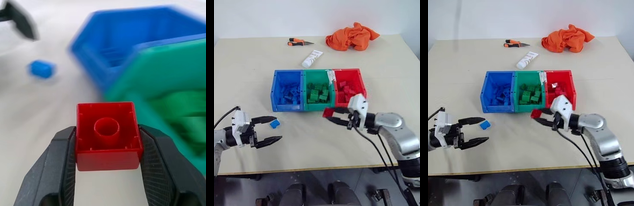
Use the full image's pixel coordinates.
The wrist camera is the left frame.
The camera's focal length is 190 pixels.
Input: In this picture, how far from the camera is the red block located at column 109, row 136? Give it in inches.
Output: About 3.4 in.
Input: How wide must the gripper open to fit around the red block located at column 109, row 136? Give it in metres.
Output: About 0.030 m.
